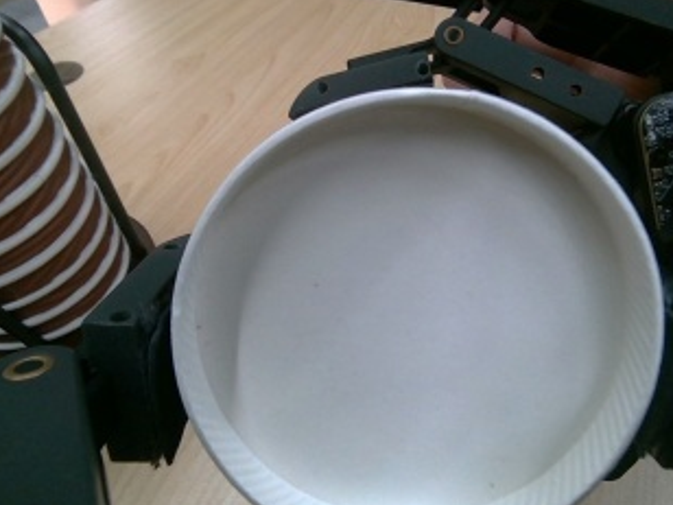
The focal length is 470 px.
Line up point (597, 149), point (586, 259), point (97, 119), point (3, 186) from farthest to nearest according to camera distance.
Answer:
point (97, 119)
point (3, 186)
point (597, 149)
point (586, 259)

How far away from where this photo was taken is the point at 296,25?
0.448 meters

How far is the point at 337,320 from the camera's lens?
0.083 meters

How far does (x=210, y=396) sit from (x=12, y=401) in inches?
1.11

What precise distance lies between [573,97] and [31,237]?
18.8 cm

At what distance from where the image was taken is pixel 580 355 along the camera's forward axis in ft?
0.254

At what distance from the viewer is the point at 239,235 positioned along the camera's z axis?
8.1 centimetres

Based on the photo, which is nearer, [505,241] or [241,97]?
[505,241]

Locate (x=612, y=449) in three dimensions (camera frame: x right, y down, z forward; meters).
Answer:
(0.043, 0.031, 0.073)

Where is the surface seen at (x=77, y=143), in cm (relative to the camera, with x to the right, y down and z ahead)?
(-10.9, -4.6, 19.8)

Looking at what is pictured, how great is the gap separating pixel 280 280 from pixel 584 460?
5.8 centimetres

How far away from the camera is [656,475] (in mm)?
180

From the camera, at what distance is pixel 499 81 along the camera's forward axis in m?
0.121

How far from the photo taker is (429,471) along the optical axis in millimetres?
82

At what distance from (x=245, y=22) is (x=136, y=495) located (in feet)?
1.374

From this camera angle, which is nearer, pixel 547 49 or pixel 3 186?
pixel 547 49

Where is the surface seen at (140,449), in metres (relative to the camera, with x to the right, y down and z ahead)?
(-0.032, 0.033, 0.078)

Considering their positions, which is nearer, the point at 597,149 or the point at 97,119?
the point at 597,149

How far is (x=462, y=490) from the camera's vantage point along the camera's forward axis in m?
0.081

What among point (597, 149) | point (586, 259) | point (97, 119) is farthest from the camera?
point (97, 119)

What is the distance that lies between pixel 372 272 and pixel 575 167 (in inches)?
1.42

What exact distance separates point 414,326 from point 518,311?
0.057ft

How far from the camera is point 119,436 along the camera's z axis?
0.253ft
